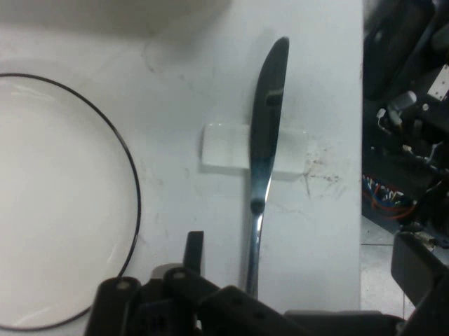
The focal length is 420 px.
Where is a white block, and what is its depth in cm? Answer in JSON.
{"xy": [226, 145], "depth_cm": 30.1}
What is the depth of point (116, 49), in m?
0.316
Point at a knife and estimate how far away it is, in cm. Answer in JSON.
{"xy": [266, 140], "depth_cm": 29.2}
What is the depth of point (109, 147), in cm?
31.8
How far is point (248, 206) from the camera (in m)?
0.312
